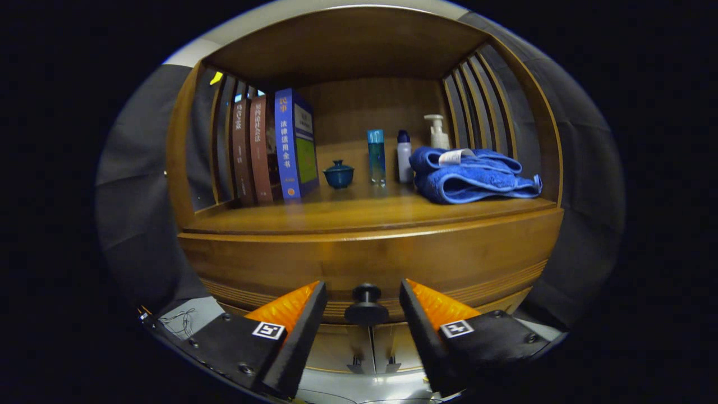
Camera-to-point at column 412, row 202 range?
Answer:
21.8 centimetres
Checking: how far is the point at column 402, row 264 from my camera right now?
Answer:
14.5 centimetres
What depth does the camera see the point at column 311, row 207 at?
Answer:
24.2 centimetres
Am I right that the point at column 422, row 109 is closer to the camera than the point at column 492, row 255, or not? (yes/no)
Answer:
No
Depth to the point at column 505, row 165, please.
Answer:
19.4 centimetres
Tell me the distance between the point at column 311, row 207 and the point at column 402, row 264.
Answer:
15.2 centimetres
